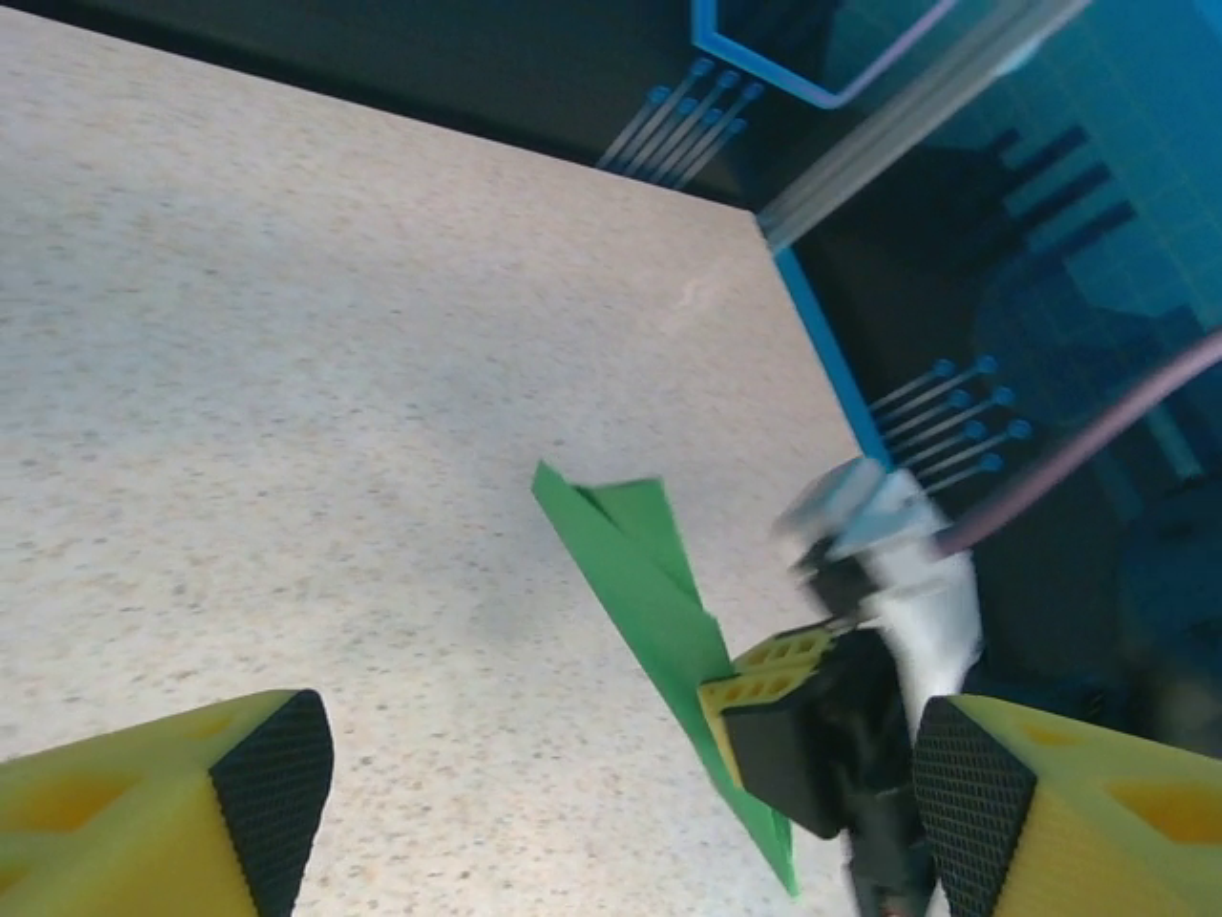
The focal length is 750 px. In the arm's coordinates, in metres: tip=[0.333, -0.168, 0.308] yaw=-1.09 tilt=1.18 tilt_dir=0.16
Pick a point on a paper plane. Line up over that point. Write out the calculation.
Paper plane: pixel (640, 575)
Spot straight below the gripper: (161, 879)
Gap right in the picture ≈ 0.120 m
Gap up in the picture ≈ 0.110 m
Picture right, in the arm's axes = (cos(yaw), sin(yaw)) = (cos(-1.09), sin(-1.09)) = (0.462, -0.887)
Picture up, in the arm's axes = (-sin(yaw), cos(yaw)) = (0.887, 0.462)
Move = gap right × picture right + gap up × picture up = 0.120 × (0.462, -0.887) + 0.110 × (0.887, 0.462) = (0.153, -0.056) m
Goal = tip + move = (0.333, -0.168) + (0.153, -0.056) = (0.486, -0.224) m
Length of the move = √(0.153² + (-0.056)²) = 0.163 m
Lined up before the move (within 0.02 m)? 0.163 ≥ 0.02, so no
